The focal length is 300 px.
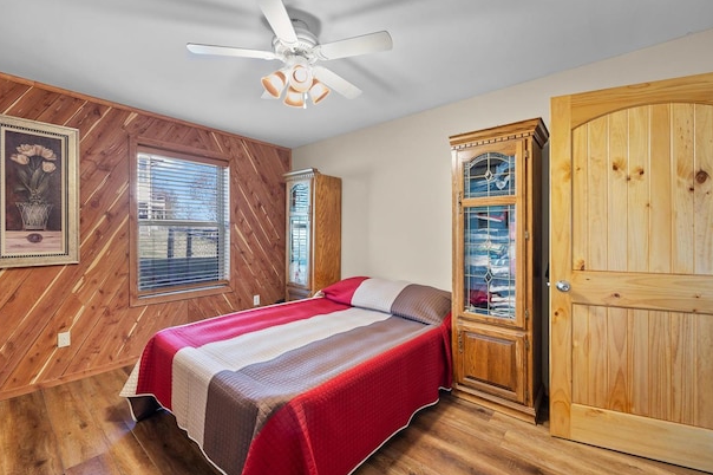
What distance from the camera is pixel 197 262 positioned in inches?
136

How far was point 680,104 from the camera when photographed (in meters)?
1.50

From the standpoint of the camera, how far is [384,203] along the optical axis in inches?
129

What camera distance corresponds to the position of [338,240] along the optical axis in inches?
146

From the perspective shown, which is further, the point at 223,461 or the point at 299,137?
the point at 299,137

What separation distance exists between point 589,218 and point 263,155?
3.53 meters

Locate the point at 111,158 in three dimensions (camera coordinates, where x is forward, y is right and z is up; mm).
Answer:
(2823, -2238, 720)

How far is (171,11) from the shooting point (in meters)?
1.66

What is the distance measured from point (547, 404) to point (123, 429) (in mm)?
2836

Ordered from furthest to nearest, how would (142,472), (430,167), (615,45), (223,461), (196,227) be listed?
1. (196,227)
2. (430,167)
3. (615,45)
4. (142,472)
5. (223,461)

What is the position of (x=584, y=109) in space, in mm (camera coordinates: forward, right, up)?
(1695, 1320, 739)

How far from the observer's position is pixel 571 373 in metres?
1.74

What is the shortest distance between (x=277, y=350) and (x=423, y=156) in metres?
2.18

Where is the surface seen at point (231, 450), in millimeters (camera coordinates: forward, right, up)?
(1300, -528, -909)

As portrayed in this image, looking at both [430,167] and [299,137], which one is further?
[299,137]

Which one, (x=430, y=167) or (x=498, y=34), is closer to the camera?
(x=498, y=34)

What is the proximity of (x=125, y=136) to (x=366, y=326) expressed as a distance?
9.34ft

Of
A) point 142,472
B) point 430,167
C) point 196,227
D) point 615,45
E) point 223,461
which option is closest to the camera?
point 223,461

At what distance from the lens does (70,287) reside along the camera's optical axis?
2.63 metres

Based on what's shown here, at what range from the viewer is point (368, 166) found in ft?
11.2

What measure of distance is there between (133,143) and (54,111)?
1.79 feet

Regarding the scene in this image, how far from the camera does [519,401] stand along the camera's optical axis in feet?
6.42

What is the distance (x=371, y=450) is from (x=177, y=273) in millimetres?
2760
